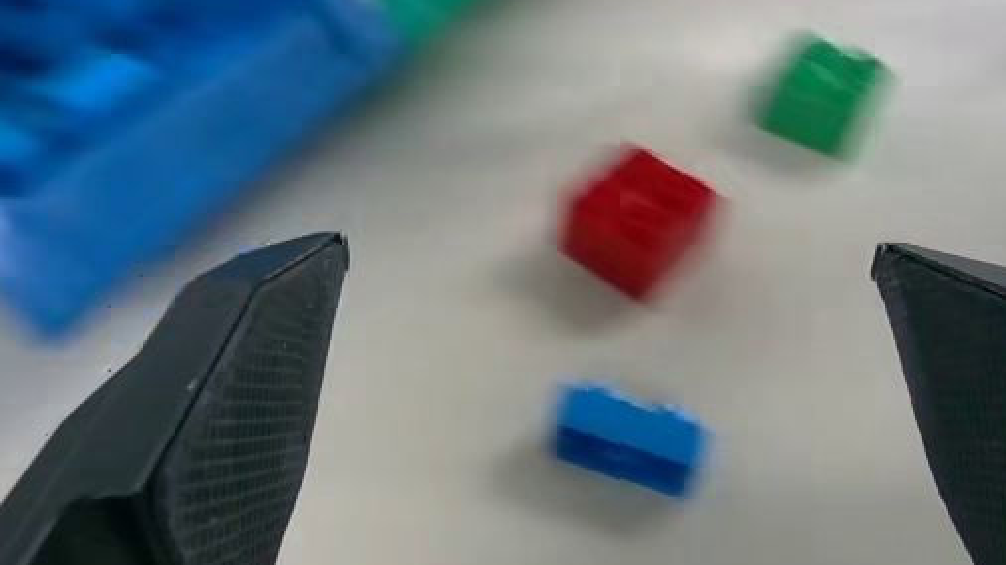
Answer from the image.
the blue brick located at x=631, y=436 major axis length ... 1.2 in
